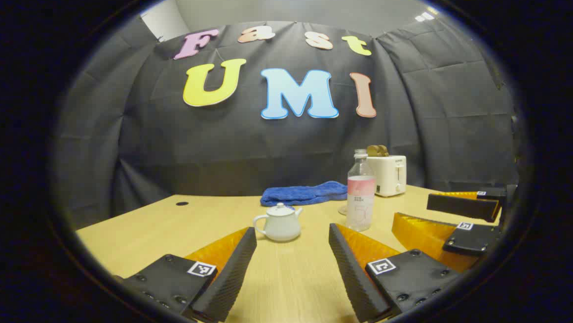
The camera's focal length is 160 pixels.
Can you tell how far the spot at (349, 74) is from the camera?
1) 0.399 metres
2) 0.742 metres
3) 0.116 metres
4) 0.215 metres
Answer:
2)
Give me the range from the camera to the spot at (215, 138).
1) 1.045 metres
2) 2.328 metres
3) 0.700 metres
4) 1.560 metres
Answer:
3)
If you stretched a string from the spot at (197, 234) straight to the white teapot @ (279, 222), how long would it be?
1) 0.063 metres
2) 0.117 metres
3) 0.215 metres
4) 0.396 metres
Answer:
3)
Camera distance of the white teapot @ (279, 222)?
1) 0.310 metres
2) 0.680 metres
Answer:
1)
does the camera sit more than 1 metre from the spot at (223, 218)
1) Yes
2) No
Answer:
2)
